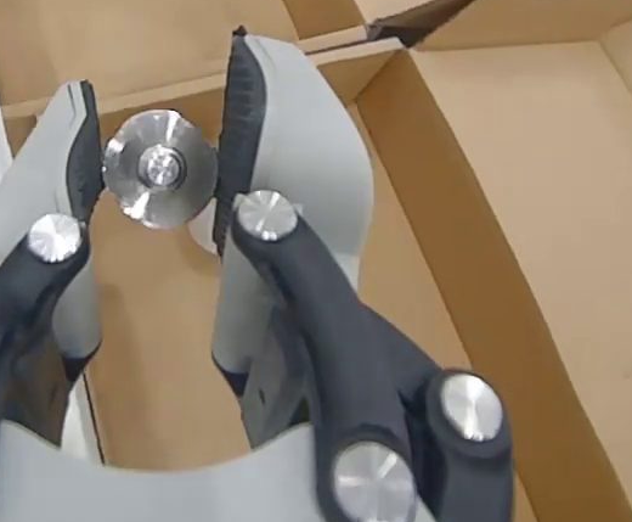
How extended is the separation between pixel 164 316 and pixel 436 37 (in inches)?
8.51

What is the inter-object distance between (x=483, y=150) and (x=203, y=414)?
8.00 inches

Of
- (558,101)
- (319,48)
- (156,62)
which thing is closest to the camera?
(319,48)

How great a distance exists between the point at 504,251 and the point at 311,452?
278 mm

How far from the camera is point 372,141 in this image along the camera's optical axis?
38.6 cm

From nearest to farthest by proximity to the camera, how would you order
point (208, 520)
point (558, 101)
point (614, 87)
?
point (208, 520), point (558, 101), point (614, 87)

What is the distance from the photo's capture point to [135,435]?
12.22 inches

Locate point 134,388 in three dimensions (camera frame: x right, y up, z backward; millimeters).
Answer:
(-94, -66, -313)

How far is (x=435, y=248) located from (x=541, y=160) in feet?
0.261

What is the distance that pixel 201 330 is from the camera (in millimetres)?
331

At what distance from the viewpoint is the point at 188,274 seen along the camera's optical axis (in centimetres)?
33.3

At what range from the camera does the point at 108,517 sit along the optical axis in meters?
0.062

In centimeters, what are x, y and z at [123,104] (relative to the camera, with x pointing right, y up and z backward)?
(-9.5, 7.3, -27.1)

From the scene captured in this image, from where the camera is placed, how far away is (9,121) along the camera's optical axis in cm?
24.9

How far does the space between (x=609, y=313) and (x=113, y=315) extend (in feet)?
0.857

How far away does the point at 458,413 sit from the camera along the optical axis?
0.268 feet

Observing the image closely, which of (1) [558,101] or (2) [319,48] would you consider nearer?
(2) [319,48]

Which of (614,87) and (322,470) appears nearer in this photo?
(322,470)

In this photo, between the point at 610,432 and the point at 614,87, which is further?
the point at 614,87

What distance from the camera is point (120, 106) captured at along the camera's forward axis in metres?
0.270

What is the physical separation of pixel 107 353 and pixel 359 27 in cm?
22.3

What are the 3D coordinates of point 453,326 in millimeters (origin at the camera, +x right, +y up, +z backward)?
(76, -36, -383)

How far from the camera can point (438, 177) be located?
351 millimetres
